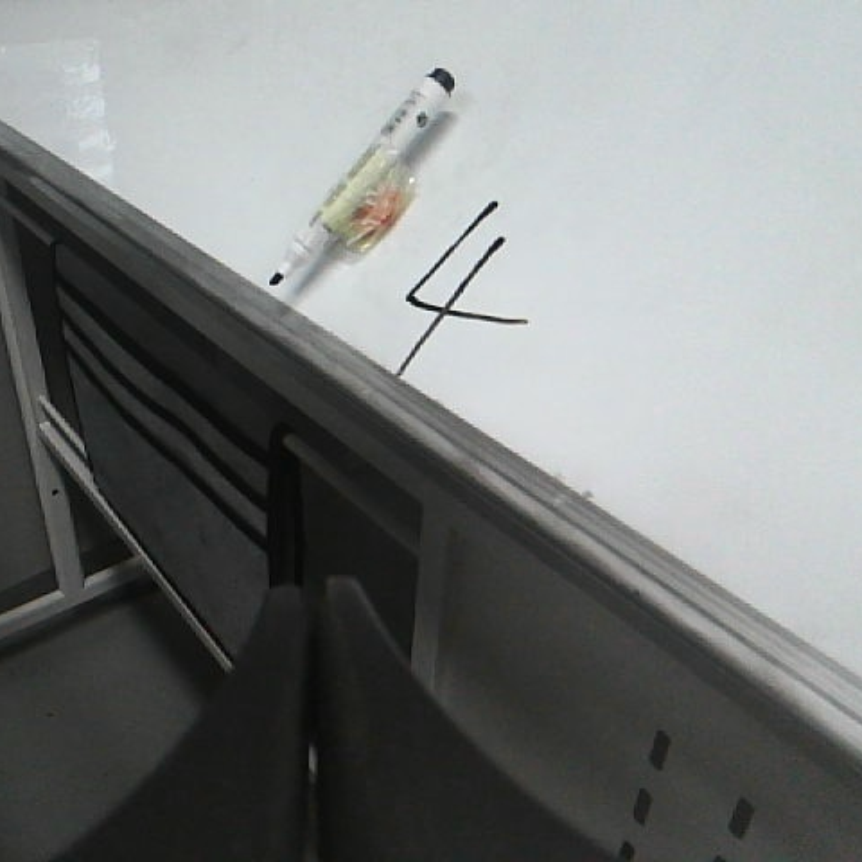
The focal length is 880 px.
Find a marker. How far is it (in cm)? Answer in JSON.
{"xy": [426, 99], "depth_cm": 42.2}
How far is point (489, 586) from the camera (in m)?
0.43
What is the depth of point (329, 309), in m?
0.44
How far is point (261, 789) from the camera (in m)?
0.07
